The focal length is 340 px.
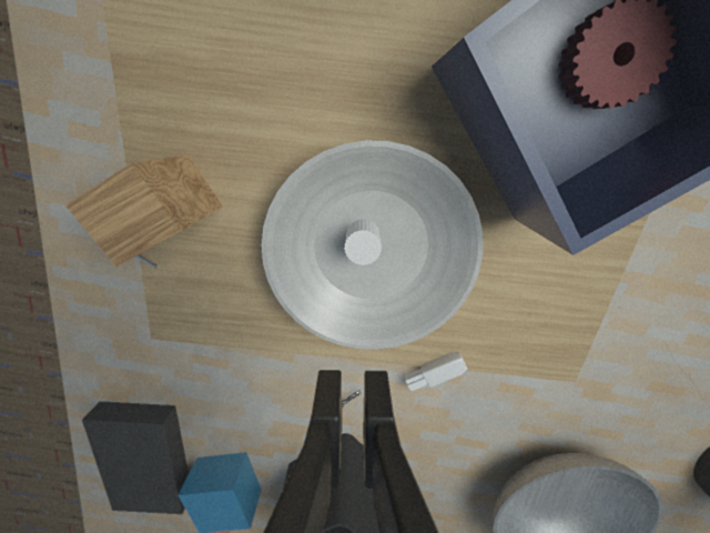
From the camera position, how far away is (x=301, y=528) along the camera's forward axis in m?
0.062

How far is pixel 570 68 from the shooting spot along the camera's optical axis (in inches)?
7.37

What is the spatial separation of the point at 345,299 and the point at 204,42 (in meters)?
0.180

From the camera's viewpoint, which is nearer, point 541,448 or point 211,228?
point 211,228

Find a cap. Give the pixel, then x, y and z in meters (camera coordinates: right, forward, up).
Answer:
(363, 242), at (0.005, 0.207, 0.014)

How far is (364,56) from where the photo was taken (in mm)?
197

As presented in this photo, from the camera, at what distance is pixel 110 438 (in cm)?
28.7

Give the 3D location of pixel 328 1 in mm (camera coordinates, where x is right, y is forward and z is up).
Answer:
(-14, 188, 145)

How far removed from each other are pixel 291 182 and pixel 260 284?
0.287ft

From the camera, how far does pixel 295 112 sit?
209 mm

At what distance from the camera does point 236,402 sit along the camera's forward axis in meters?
0.298

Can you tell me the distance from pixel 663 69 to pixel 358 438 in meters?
0.332

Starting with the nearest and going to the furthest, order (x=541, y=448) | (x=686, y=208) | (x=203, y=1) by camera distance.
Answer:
(x=203, y=1) < (x=686, y=208) < (x=541, y=448)

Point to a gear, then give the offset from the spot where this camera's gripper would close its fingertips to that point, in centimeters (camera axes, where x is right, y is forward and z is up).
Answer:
(632,54), offset (14.7, 7.1, 15.4)

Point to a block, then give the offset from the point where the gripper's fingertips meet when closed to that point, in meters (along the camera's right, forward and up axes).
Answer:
[144,205], offset (-0.106, 0.065, 0.073)

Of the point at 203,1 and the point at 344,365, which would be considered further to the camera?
the point at 344,365

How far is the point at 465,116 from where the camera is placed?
0.194 metres

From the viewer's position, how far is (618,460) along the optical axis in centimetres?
31.4

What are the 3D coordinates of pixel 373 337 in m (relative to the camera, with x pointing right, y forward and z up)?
(0.013, 0.247, -0.051)

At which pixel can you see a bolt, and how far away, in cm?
[351, 398], 28.7 cm

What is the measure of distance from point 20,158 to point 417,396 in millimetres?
1483

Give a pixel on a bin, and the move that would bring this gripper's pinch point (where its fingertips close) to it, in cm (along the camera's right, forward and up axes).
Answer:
(572, 139), offset (13.4, 10.0, 12.0)

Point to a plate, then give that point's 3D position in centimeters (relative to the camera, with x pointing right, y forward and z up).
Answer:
(412, 239), at (3.9, 23.4, 1.9)
